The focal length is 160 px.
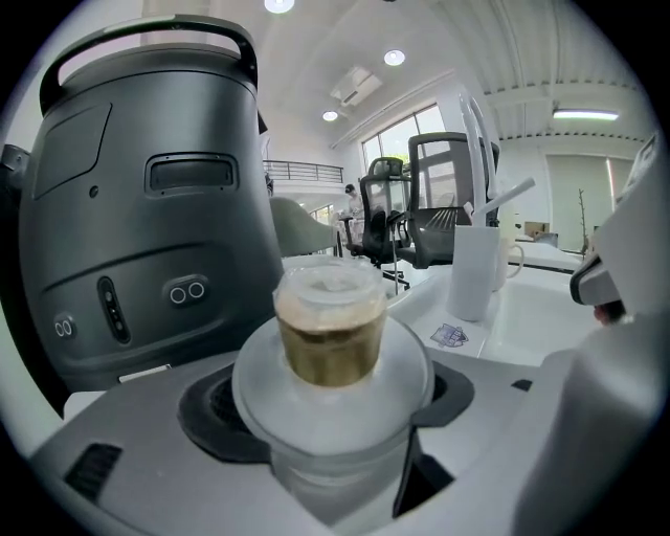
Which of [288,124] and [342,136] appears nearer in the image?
[288,124]

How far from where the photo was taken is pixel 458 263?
156mm

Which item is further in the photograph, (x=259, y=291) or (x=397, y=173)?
(x=397, y=173)

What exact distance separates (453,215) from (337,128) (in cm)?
732.9

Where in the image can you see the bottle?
(330, 336)

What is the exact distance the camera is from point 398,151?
4.453 metres

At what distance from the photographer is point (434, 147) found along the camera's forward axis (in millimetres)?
494

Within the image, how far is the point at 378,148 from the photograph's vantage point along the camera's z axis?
503.0cm

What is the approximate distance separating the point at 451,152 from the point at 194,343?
0.972m

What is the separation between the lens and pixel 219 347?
189 mm

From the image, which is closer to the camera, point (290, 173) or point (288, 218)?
point (288, 218)

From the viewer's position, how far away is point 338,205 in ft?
22.562

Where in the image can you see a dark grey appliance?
(137, 210)

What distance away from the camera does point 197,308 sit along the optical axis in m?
0.170

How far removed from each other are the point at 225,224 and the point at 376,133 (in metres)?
7.027

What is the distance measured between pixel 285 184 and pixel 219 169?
6134mm

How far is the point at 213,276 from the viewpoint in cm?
18.5

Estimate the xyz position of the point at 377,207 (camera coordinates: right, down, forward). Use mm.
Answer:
(355, -478, 1182)

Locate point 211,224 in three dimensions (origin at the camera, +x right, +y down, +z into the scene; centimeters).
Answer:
(-16.2, -5.9, 17.9)
